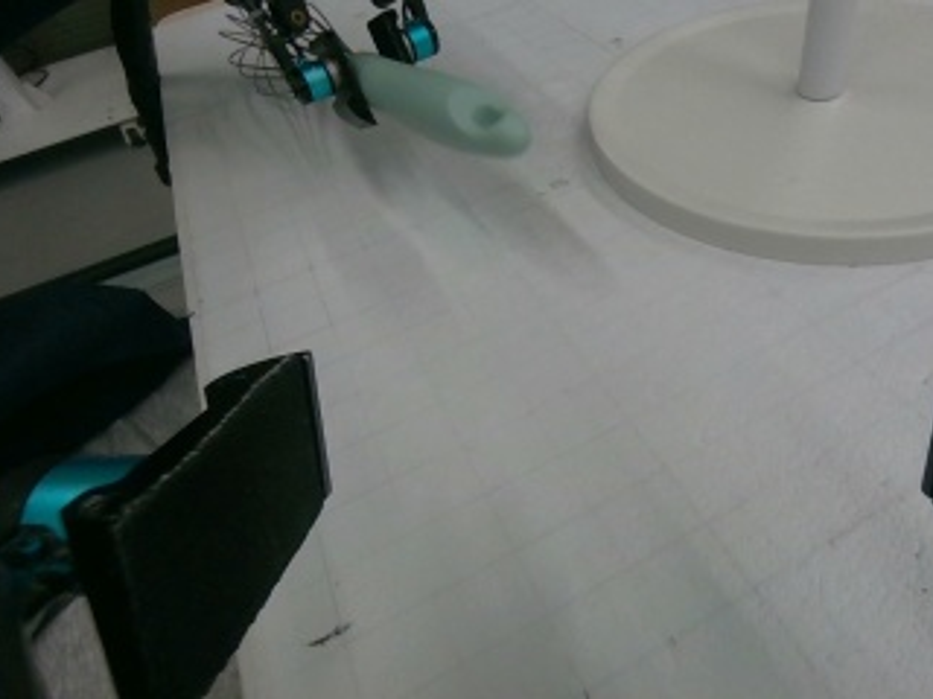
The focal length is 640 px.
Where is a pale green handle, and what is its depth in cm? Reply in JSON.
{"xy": [441, 106], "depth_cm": 21.6}
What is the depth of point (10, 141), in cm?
179.9
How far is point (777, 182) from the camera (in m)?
0.24
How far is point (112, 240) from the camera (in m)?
1.46
